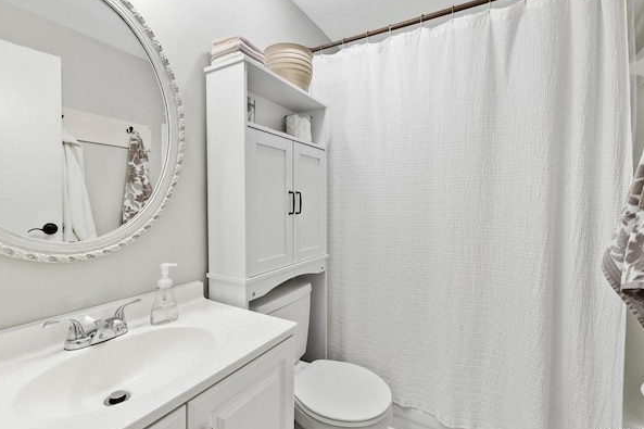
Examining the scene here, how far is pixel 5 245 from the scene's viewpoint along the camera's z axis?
0.76 metres

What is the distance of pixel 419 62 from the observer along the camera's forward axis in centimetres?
154

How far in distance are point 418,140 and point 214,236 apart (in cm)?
106

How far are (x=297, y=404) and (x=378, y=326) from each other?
0.59 m

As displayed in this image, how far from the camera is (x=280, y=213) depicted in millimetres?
1351

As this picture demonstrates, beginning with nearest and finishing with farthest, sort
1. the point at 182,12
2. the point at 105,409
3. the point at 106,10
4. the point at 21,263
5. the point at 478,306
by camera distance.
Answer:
the point at 105,409 → the point at 21,263 → the point at 106,10 → the point at 182,12 → the point at 478,306

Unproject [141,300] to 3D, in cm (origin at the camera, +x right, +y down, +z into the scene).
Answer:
(-59, 28, 102)

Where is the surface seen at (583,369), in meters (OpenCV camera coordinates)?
(1.05, 0.62, 1.27)

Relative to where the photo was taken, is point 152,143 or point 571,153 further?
point 571,153

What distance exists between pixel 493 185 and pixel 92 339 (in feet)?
5.17

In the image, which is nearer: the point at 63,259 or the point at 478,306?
the point at 63,259

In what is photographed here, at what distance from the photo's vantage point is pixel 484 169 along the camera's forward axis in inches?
56.2

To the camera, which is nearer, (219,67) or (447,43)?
(219,67)

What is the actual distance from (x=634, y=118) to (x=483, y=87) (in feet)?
1.85

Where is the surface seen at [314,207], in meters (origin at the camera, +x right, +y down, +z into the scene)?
(-0.04, -0.03, 1.60)

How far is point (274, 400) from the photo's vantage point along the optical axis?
0.93 metres

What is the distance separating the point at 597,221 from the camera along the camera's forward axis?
125 cm

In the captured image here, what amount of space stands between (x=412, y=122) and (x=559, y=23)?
0.67 meters

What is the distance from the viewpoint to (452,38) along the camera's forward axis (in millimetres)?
1474

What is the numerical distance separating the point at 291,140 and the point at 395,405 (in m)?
1.46

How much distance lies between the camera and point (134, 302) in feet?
3.23

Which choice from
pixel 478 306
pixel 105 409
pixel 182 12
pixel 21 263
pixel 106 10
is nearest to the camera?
pixel 105 409

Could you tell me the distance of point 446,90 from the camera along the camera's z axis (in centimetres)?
149
